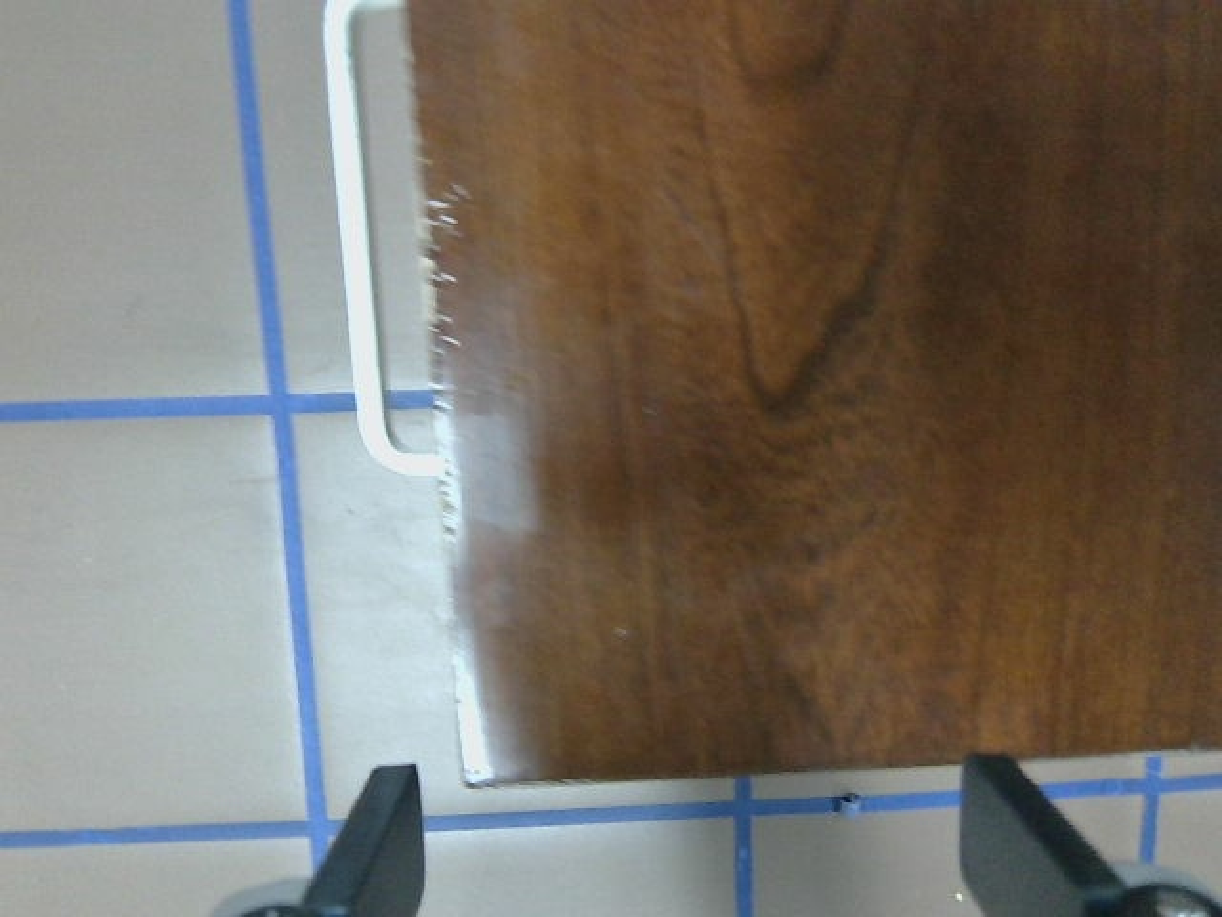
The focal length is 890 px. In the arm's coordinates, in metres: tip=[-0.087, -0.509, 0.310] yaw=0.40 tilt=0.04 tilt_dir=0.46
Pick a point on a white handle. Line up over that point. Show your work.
White handle: at (371, 419)
Going straight down, the gripper lands at: (644, 610)
Offset right in the picture ≈ -0.092 m
Offset up in the picture ≈ 0.057 m
Picture right, in the arm's axes = (cos(yaw), sin(yaw)) = (cos(0.40), sin(0.40)) = (0.921, 0.389)
Picture up, in the arm's axes = (-sin(yaw), cos(yaw)) = (-0.389, 0.921)
Move = offset right × picture right + offset up × picture up = -0.092 × (0.921, 0.389) + 0.057 × (-0.389, 0.921) = (-0.107, 0.017) m
New position = tip + move = (-0.087, -0.509) + (-0.107, 0.017) = (-0.194, -0.492) m
Distance to move = √((-0.107)² + 0.017²) = 0.108 m
Lined up before the move (within 0.02 m)? 0.108 ≥ 0.02, so no
